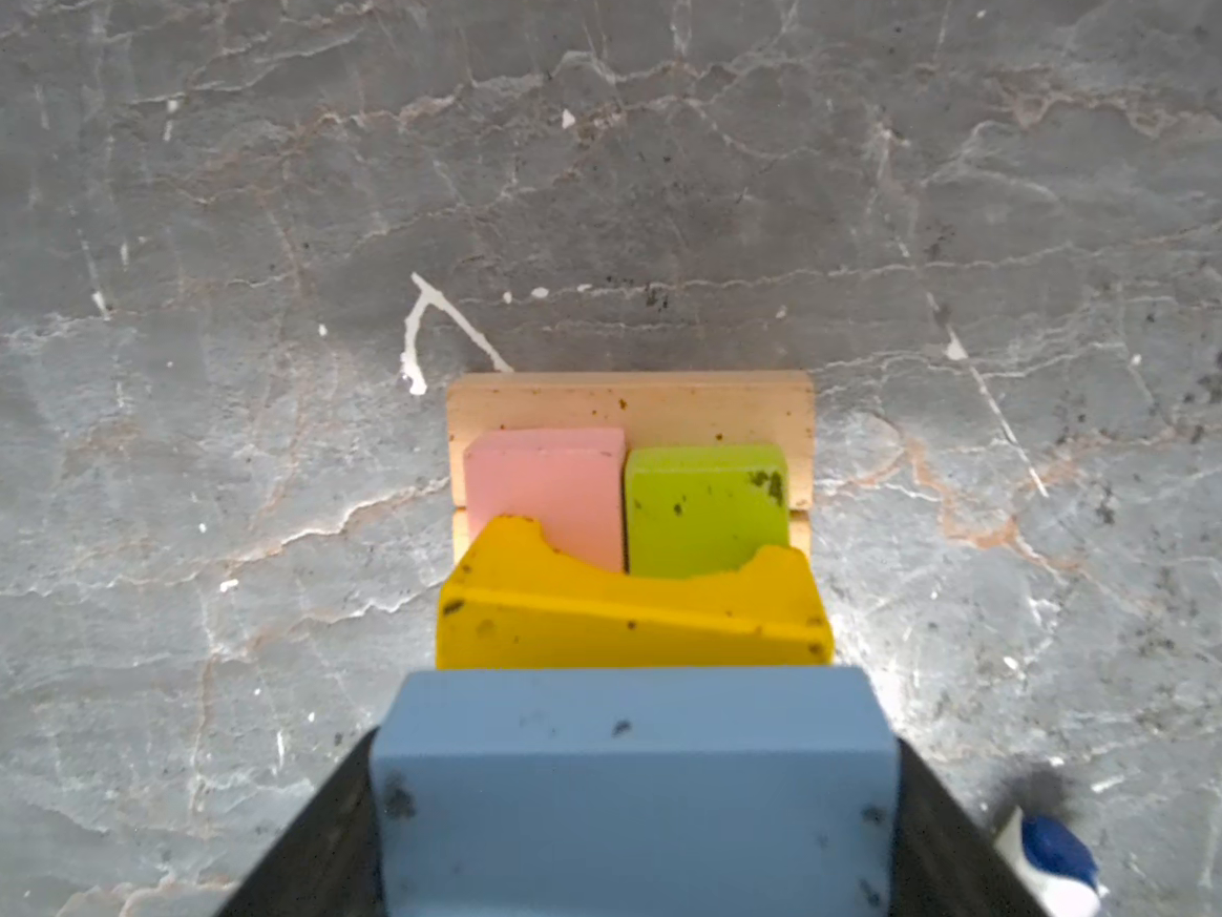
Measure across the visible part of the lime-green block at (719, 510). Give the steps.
Physical size ≈ 2.9 cm
Opposite edges: (626, 513), (787, 509)
Apparent size = √((787 - 626)² + (513 - 509)²) = 161 px
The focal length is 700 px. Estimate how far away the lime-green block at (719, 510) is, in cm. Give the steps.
Distance = focal length × physical size / apparent size = 700 × 2.9 / 161 = 12.6 cm
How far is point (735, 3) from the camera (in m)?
0.141
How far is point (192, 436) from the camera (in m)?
0.166
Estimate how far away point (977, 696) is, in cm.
16.0
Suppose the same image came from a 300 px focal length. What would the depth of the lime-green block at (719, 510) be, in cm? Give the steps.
Distance = focal length × physical size / apparent size = 300 × 2.9 / 161 = 5.4 cm
